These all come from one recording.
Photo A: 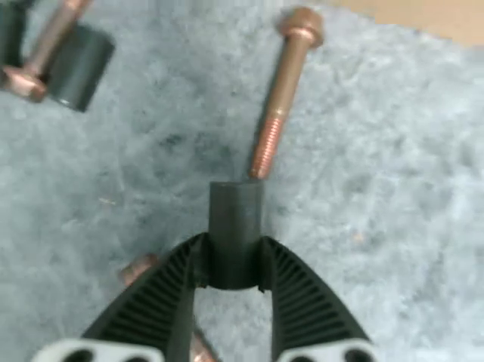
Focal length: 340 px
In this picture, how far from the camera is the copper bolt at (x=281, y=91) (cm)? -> 14.9 cm
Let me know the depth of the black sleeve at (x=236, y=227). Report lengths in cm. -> 11.4 cm
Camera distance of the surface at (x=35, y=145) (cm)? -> 15.6 cm
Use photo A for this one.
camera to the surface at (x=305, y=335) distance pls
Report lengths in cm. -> 8.4 cm
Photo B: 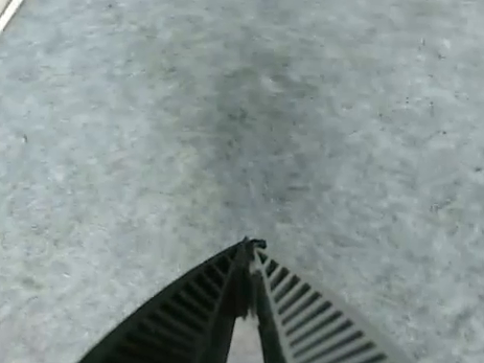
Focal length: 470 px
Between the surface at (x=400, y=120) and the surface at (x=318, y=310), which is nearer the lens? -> The surface at (x=318, y=310)
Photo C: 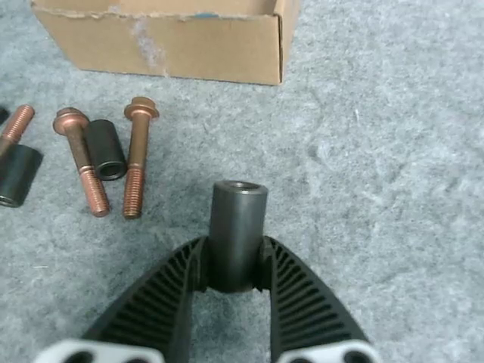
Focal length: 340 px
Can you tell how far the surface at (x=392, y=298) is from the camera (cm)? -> 15.6 cm
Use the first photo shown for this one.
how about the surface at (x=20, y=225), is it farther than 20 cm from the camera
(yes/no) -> No
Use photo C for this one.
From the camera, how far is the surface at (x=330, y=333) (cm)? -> 8.2 cm
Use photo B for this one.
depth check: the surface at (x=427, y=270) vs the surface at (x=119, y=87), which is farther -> The surface at (x=119, y=87)
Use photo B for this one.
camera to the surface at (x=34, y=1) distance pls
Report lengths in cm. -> 28.2 cm
